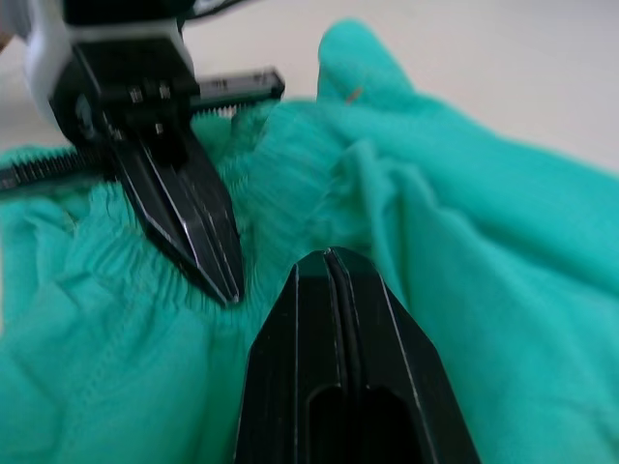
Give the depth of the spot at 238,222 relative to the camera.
Looks like 13.6 centimeters.
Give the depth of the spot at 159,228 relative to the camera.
Looks like 11.6 centimeters.
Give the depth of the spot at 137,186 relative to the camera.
Looks like 12.2 centimeters.
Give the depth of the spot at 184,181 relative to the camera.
Looks like 12.6 centimeters.
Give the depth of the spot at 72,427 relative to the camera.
Looks like 8.1 centimeters.
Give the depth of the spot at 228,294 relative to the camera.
Looks like 11.7 centimeters.
